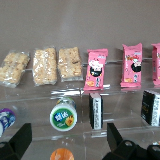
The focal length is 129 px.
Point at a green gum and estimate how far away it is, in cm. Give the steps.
Pixel: (63, 116)
Endpoints: (50, 114), (76, 114)
Apparent span = 76 − 50 = 26 px
Real span ≈ 5.3 cm
Distance from the camera = focal length × real span / apparent span = 129 × 5.3 / 26 = 26.3 cm
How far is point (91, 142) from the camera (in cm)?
43.0
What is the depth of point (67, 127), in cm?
25.8
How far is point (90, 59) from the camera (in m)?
0.351
